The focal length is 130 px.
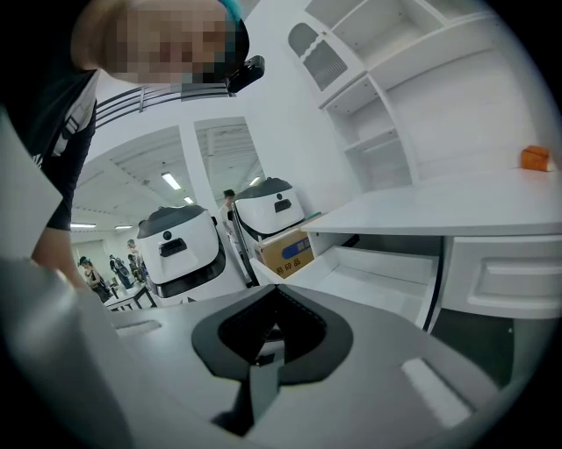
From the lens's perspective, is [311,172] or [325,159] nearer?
[325,159]

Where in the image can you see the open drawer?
(386,272)

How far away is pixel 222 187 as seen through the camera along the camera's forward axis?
4.765m

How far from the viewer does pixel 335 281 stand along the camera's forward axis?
398 mm

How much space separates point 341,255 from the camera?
1.487 ft

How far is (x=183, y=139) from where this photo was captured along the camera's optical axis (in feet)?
4.105

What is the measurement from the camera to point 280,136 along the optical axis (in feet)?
3.809

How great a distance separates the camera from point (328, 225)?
0.349 m

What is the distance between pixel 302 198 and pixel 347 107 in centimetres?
82.9

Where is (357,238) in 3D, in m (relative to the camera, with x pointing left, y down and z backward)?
(-0.354, 0.074, -0.556)

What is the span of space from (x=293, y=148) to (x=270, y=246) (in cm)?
90.7

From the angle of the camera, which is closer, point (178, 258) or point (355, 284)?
point (355, 284)

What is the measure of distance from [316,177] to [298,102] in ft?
2.071

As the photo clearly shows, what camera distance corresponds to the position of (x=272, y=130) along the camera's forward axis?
1.219m

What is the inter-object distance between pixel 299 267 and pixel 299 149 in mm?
928

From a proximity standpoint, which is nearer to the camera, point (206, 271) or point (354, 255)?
point (354, 255)

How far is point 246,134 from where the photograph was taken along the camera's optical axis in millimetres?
2375

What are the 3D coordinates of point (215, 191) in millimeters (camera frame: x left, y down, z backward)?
(2527, -1217, -4804)
